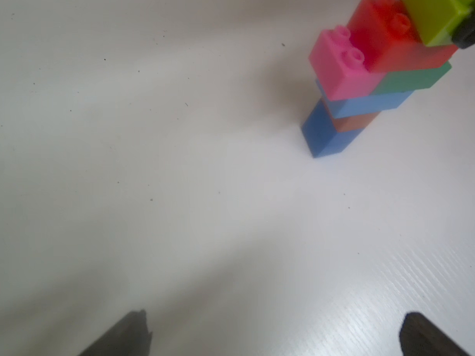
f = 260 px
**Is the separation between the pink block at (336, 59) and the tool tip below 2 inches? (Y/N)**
N

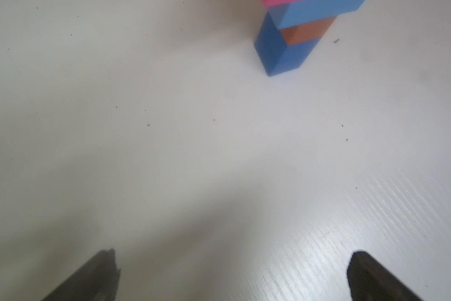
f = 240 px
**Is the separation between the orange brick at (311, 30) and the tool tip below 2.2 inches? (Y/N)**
N

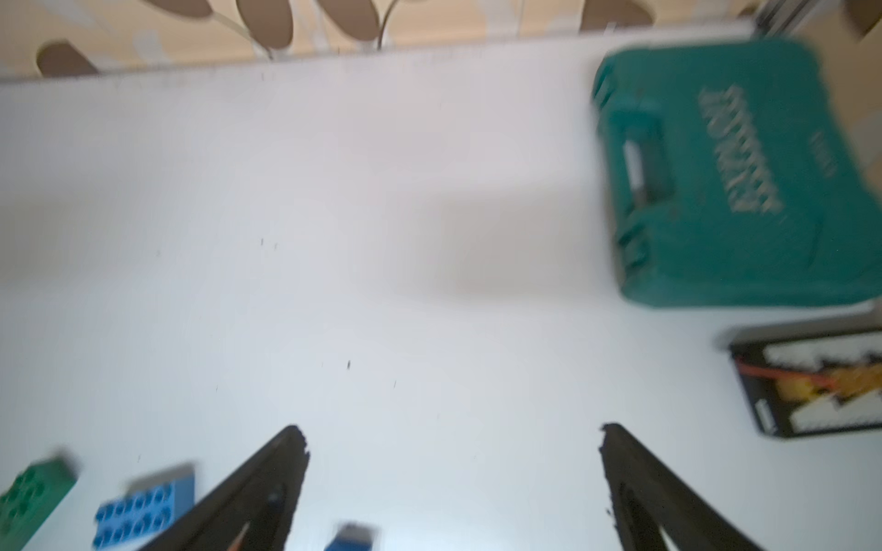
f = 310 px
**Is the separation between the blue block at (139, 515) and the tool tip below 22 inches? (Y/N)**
Y

